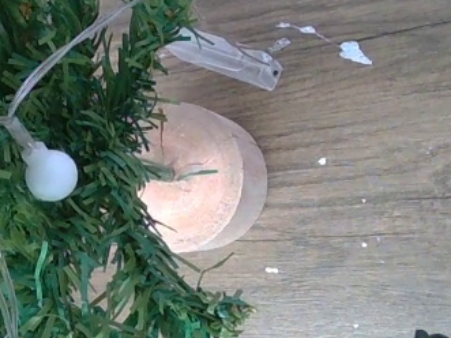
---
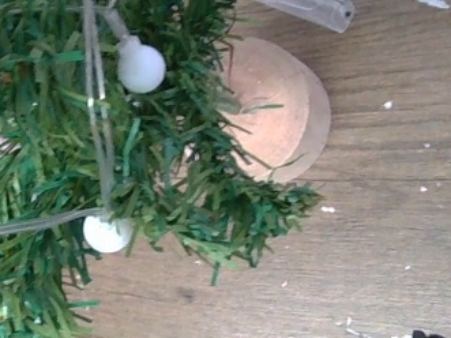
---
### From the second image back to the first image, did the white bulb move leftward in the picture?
Yes

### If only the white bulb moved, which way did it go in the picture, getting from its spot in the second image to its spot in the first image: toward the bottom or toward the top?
Toward the bottom

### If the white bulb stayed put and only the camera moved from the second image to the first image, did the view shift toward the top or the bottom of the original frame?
The top

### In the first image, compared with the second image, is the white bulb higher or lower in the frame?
Lower

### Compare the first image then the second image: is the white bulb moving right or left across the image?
Right

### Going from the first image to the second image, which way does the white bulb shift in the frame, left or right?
Right

